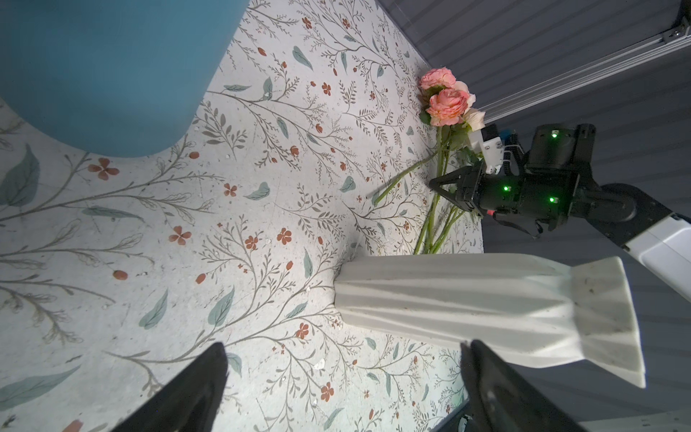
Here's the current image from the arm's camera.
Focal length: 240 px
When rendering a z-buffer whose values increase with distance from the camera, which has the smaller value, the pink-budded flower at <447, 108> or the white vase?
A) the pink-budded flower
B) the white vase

B)

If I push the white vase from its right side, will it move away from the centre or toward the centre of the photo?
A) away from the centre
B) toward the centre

B)

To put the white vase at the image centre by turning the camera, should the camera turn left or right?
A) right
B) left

A)

